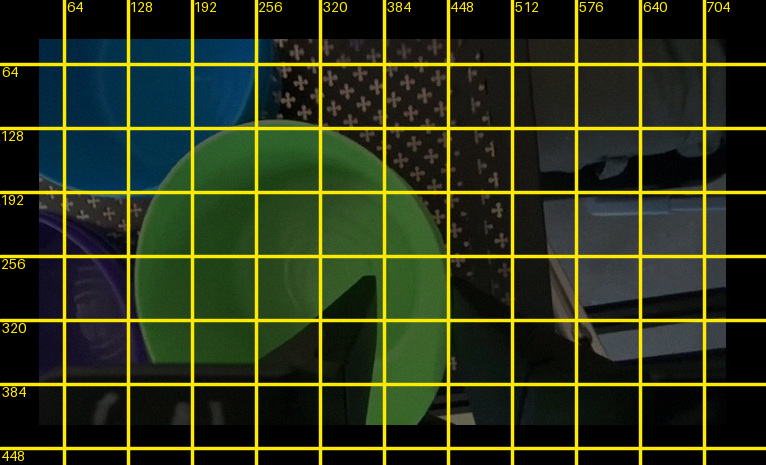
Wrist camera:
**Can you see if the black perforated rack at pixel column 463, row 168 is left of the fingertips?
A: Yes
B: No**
B: No

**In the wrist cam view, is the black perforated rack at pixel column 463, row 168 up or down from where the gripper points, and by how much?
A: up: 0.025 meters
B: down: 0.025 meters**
A: up: 0.025 meters

